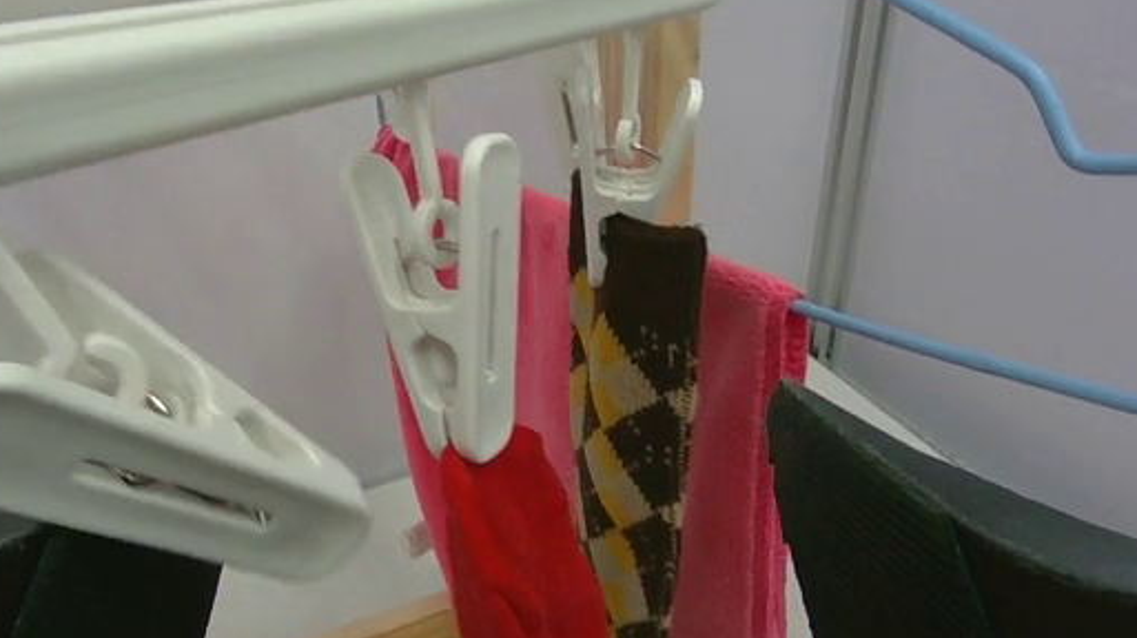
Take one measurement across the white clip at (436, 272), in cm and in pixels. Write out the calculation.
Physical size ≈ 2.5 cm
Edge pixels: (371, 272), (517, 272)
Apparent size = 517 − 371 = 146 px
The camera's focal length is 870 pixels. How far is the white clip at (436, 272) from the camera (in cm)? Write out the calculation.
Distance from the camera = focal length × physical size ÷ apparent size = 870 × 2.5 ÷ 146 = 14.9 cm
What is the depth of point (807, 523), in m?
0.127
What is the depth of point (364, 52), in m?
0.116
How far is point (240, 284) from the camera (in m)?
0.622
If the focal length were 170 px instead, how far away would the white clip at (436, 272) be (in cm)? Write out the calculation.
Distance from the camera = focal length × physical size ÷ apparent size = 170 × 2.5 ÷ 146 = 2.9 cm
